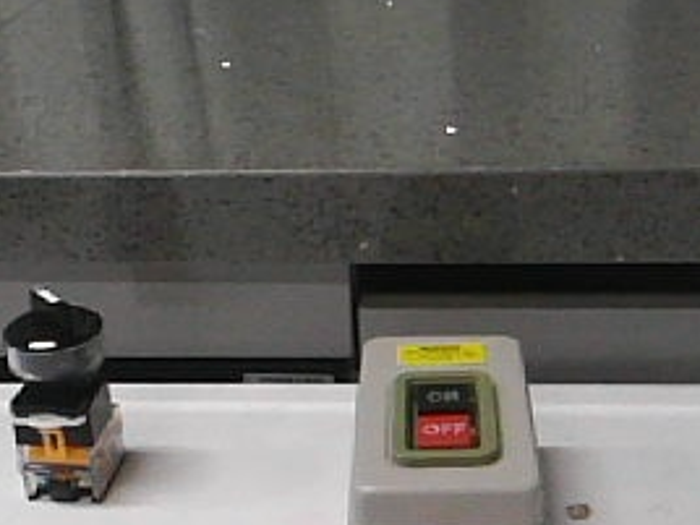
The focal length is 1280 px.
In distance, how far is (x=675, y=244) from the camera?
48.9cm

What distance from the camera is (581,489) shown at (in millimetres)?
457

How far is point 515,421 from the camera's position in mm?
405

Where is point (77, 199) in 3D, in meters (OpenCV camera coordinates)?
(-0.107, -0.024, 0.503)

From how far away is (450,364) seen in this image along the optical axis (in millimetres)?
438

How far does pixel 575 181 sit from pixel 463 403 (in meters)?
0.114

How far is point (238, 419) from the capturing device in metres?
0.510

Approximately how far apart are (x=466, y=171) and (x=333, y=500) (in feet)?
0.437

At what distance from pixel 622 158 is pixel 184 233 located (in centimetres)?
17.1

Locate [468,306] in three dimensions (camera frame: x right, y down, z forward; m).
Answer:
(0.048, 0.018, 0.525)

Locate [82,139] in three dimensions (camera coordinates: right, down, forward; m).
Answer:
(-0.113, -0.052, 0.543)

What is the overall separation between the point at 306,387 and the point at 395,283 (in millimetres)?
57

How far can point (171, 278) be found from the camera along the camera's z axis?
52.6 centimetres

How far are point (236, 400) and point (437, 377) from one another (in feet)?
0.405

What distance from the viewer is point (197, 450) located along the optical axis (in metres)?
0.490

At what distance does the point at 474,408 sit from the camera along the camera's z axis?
40.8cm

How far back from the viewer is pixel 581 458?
475 mm

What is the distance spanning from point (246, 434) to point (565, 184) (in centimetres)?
15.5
